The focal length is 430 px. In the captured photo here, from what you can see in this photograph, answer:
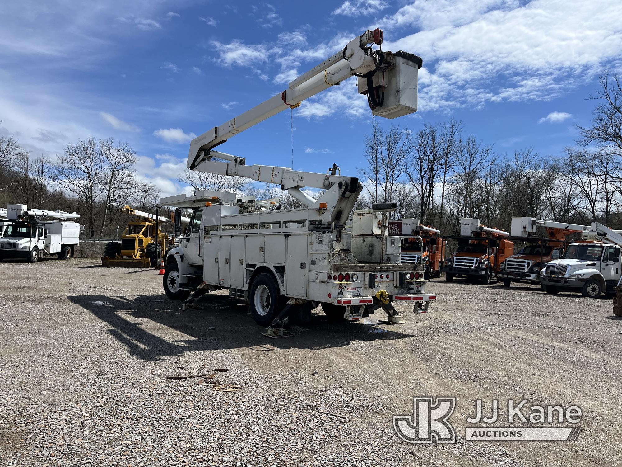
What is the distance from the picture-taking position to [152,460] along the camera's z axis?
335 centimetres

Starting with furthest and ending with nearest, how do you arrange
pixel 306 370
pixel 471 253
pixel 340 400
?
pixel 471 253 > pixel 306 370 > pixel 340 400

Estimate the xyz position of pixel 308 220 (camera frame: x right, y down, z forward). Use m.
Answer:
(-0.05, -0.23, 7.87)

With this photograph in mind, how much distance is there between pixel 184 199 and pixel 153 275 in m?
10.0

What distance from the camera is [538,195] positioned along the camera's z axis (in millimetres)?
42094

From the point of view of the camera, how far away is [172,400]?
15.2 ft

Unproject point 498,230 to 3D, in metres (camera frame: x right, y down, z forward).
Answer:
(10.67, -0.19, 24.25)

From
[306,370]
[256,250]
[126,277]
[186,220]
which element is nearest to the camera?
[306,370]

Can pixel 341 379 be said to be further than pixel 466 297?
No

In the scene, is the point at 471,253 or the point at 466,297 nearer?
the point at 466,297

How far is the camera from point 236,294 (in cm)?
981

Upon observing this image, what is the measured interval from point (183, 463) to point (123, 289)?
12.9 m

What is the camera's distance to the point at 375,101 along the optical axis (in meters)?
6.96

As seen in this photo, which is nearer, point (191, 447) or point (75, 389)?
point (191, 447)

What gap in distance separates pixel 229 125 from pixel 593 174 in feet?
113

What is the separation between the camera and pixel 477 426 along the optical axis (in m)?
4.26

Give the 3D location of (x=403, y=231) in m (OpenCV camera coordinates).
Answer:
(4.89, -0.11, 22.59)

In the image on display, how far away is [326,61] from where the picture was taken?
782cm

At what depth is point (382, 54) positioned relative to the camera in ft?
22.2

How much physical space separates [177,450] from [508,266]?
21.3 metres

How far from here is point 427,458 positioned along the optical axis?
11.8 feet

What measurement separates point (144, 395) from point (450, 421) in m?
3.31

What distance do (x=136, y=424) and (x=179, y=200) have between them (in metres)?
9.52
